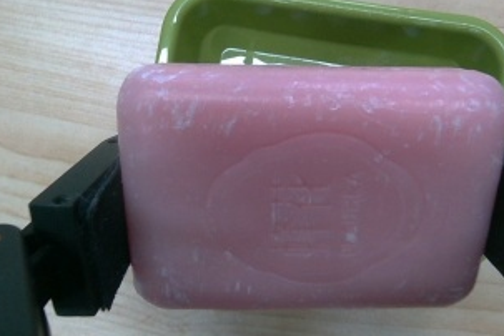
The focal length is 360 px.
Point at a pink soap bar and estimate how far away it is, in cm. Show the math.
Location: (311, 173)
Edge pixels: (124, 185), (495, 191)
Size in pixels = sqrt((495 - 124)**2 + (191 - 185)**2) = 371 px
True size ~ 7.4 cm
Distance from the camera = focal length * true size / size in pixels = 360 * 7.4 / 371 = 7.2 cm
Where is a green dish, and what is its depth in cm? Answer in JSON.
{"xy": [235, 24], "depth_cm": 14.0}
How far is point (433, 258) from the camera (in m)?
0.074
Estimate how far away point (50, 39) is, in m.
0.169
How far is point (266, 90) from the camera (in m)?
0.064
